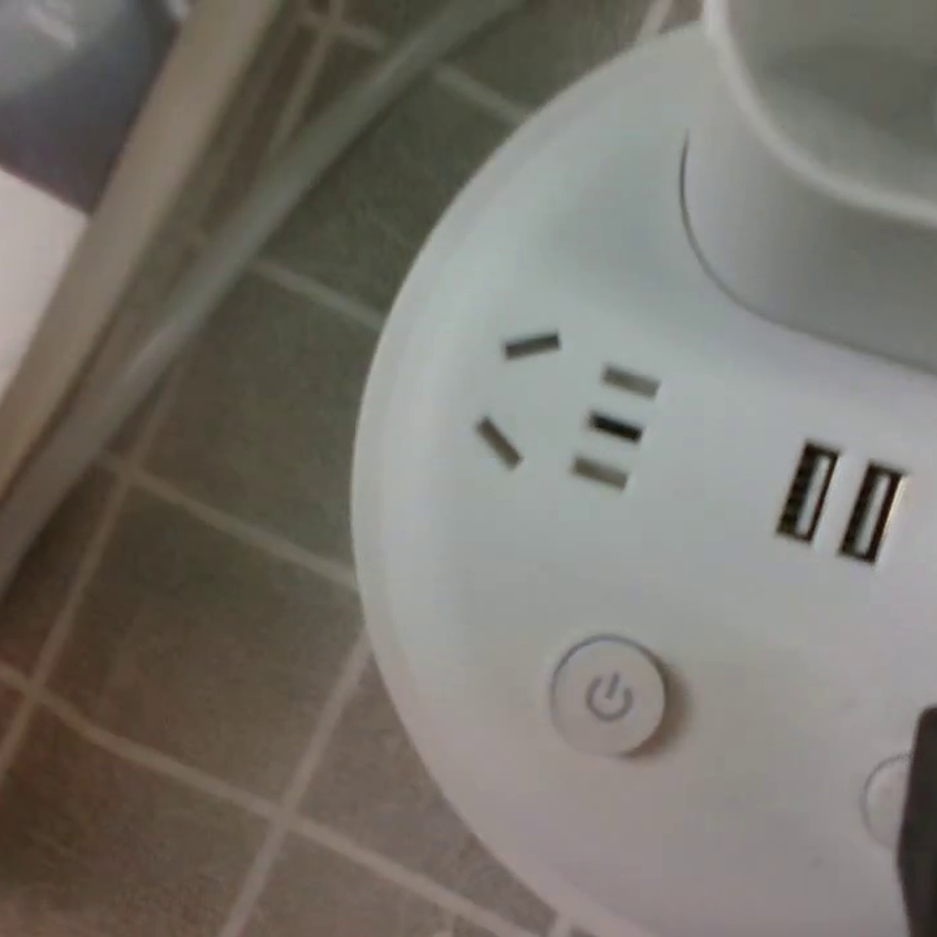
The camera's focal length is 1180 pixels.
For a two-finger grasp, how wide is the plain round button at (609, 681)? 1.5 cm
